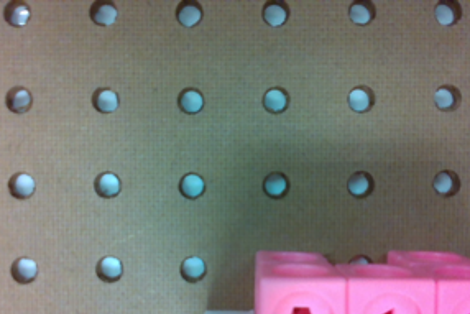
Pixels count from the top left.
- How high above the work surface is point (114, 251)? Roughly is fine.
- Approximately 0 inches
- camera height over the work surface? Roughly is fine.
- Approximately 6 inches
